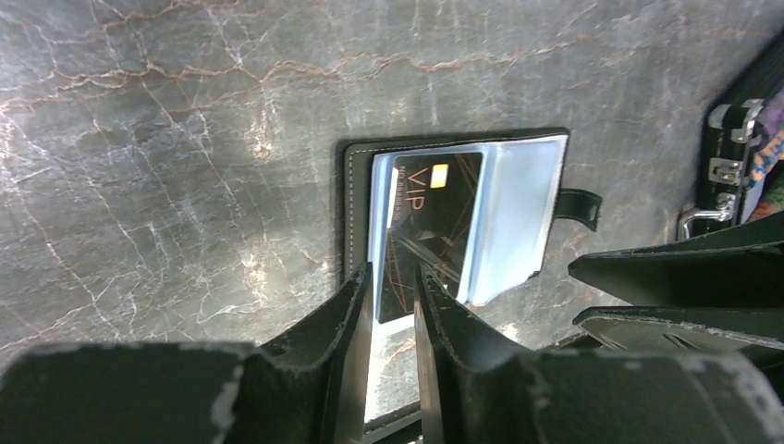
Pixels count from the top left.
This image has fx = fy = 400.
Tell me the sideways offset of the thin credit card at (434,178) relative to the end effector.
0.7 inches to the right, roughly.
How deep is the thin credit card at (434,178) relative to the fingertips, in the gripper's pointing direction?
2.1 inches in the pointing direction.
